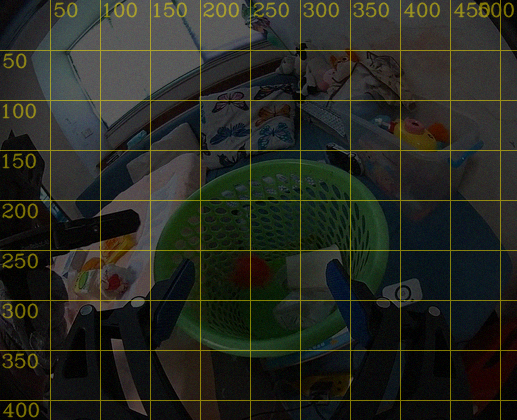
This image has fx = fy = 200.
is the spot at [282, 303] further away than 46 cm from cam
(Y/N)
N
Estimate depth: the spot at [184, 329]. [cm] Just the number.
14.2
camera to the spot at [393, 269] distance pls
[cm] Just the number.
38.3
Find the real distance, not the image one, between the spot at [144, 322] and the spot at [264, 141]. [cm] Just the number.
105.0
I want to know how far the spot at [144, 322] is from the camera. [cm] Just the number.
6.1
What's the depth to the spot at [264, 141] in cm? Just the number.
102.7
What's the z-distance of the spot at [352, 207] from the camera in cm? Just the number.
24.0
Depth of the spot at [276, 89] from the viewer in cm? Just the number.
105.0
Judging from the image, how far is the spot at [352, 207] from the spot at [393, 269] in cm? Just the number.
28.6
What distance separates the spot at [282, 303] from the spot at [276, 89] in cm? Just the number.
116.5
